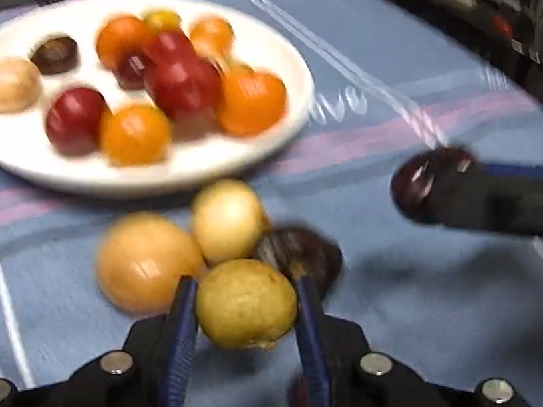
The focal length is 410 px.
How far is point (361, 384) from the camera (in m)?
0.07
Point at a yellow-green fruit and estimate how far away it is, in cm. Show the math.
Position in the image: (244, 302)
Endpoints: (246, 259), (246, 348)
Apparent span = 348 − 259 = 89 px
True span ≈ 2.5 cm
Depth = focal length × true span / apparent span = 410 × 2.5 / 89 = 11.5 cm
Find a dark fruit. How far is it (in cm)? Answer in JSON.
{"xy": [311, 256], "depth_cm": 16.6}
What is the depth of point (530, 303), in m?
0.19
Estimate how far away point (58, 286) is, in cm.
16.8
